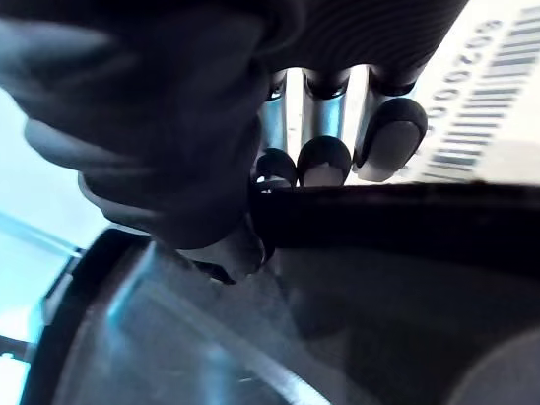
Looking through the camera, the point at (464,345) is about 3.3 in away.
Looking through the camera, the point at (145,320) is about 6.6 in away.
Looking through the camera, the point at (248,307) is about 4.9 in away.
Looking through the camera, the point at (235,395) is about 4.7 in away.
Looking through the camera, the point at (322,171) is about 4.3 in away.
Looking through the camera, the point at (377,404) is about 3.5 in away.
